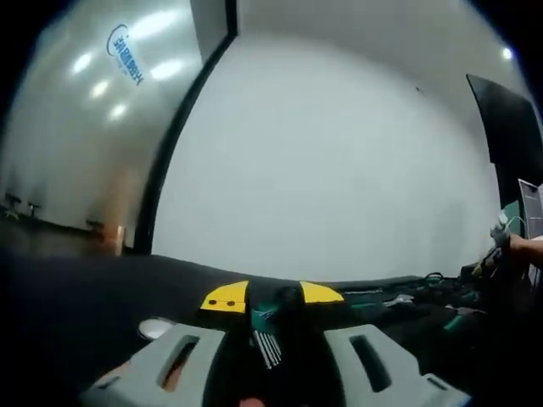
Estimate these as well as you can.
Give the depth of the spot at x=288, y=112 relative to the camera. Answer in inches. A rough figure will do. Leave out the unit.
30
Give the depth of the spot at x=181, y=264 relative to the camera. Answer in inches. A rough figure will do. Leave out the unit.
19
Give the depth of the spot at x=352, y=250 relative to the camera. Answer in inches. A rough figure will do. Leave out the unit.
26
Give the depth of the spot at x=355, y=291 relative to the camera. Answer in inches. A rough figure will do. Leave out the unit.
14
Give the depth of the spot at x=403, y=165 relative to the camera. Answer in inches. A rough figure will do. Leave out the unit.
31
Give the depth of the spot at x=132, y=186 relative to the camera. Answer in inches. A rough figure will do. Leave out the unit.
19
